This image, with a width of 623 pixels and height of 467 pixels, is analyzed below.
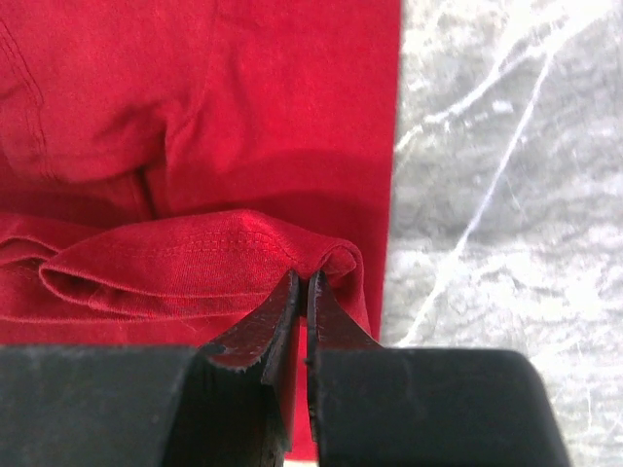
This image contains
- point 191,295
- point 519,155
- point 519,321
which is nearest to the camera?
point 191,295

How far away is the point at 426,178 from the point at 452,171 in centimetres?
1.2

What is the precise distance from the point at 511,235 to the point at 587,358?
9.0cm

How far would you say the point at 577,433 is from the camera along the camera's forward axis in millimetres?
230

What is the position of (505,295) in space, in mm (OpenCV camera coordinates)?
(99, 34, 202)

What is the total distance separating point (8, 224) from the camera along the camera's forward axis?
0.571 feet

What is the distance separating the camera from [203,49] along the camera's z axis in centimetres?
15.8

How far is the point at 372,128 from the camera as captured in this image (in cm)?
17.1

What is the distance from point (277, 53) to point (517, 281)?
0.532 ft

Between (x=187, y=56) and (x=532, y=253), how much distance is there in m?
0.187

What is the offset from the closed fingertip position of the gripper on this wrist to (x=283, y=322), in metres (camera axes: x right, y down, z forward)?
(-0.003, 0.004, -0.055)

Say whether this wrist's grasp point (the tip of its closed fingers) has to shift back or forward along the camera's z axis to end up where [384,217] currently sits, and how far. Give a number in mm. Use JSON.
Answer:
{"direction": "forward", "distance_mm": 37}

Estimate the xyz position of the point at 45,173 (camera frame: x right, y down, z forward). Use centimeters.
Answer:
(-13.1, -2.8, 18.2)

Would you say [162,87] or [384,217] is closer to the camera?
[162,87]

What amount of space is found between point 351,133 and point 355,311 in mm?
80

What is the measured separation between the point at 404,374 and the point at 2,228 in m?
0.207

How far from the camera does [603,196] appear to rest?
0.180 metres

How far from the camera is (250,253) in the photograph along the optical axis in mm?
152

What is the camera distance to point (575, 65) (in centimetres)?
16.2

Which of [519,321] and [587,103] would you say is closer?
[587,103]

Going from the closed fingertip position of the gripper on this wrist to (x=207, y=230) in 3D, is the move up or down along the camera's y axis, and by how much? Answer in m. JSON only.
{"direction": "up", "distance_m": 0.019}

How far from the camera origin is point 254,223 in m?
0.146

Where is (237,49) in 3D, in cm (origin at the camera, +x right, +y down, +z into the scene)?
(-3.4, -7.6, 15.9)

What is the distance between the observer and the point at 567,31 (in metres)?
0.158

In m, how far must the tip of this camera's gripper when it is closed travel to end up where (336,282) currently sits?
0.013

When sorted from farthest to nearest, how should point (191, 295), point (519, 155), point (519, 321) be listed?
point (519, 321), point (519, 155), point (191, 295)

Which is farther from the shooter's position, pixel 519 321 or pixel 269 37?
pixel 519 321
